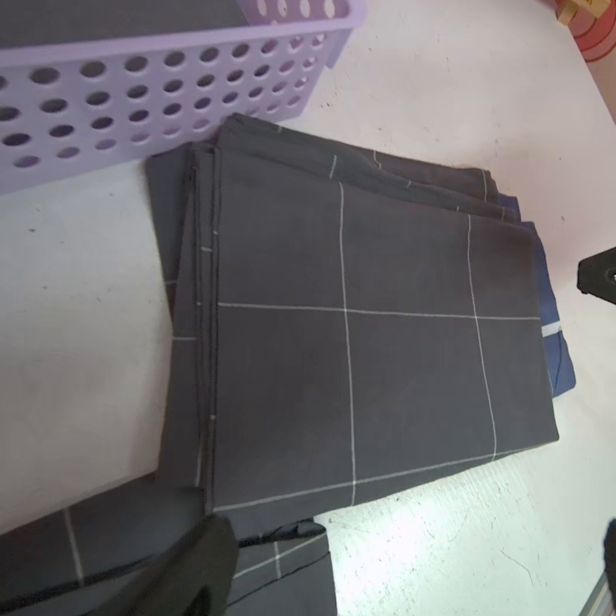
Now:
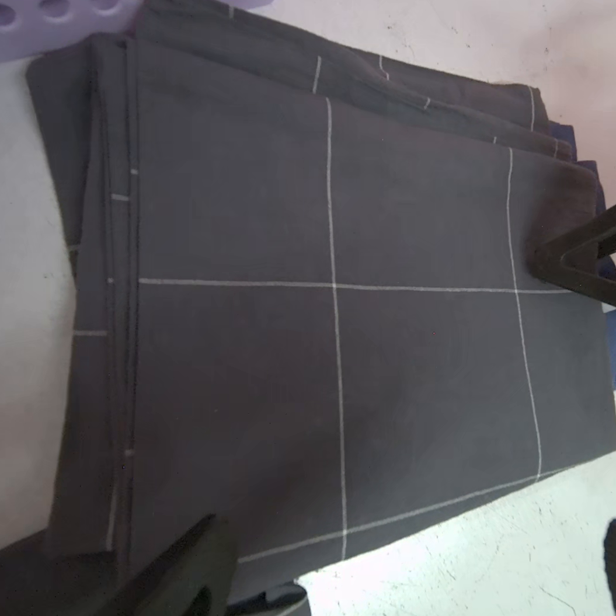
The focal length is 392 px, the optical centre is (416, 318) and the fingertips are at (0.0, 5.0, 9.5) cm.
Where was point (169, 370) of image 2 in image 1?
[237, 364]
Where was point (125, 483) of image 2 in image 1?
[210, 438]
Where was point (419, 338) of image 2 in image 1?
[405, 349]
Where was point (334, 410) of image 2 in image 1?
[346, 396]
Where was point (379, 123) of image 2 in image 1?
[376, 199]
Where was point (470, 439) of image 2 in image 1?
[442, 423]
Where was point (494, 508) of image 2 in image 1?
[462, 484]
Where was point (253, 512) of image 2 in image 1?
[291, 464]
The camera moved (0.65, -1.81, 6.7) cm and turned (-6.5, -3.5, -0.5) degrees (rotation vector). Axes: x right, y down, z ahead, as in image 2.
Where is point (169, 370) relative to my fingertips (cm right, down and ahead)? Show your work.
Same point in image 1: (237, 364)
Lens distortion: small
With the camera's turn undone = (237, 364) rotated by (6.5, 3.5, 0.5) degrees = (266, 317)
Parallax in x = 266 - 169 = 97 px
Pixels from centre = 266 - 416 = -150 px
Depth = (focal length * move right - pixels from centre * move ahead) / parallax = (392 * 0.65 - (-150) * 6.7) / 97 = (254.8 - (-1005)) / 97 = 1259.8 / 97 = 13.0 cm
Right of the camera = (x - centre x) * depth / focal length = (169 - 416) * 13.0 / 392 = -8.2 cm
Down from the camera = (y - centre y) * depth / focal length = (370 - 318) * 13.0 / 392 = 1.7 cm
Offset = (right, down, depth) - fingertips = (-8.2, 1.7, 13.0) - (0.0, 5.0, 9.5) = (-8.2, -3.3, 3.5) cm
Between the fingers? no
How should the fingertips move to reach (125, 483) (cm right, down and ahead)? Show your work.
Same point in image 1: (210, 438)
Lens distortion: small
With the camera's turn undone = (210, 438) rotated by (6.5, 3.5, 0.5) degrees = (244, 386)
Parallax in x = 244 - 125 = 119 px
Pixels from centre = 244 - 416 = -172 px
Depth = (focal length * move right - pixels from centre * move ahead) / parallax = (392 * 0.65 - (-172) * 6.7) / 119 = (254.8 - (-1152.4)) / 119 = 1407.2 / 119 = 11.8 cm
Right of the camera ~ -8.8 cm
Down from the camera ~ 4.7 cm
Offset = (right, down, depth) - fingertips = (-8.8, 4.7, 11.8) - (0.0, 5.0, 9.5) = (-8.8, -0.3, 2.3) cm
Between the fingers? no
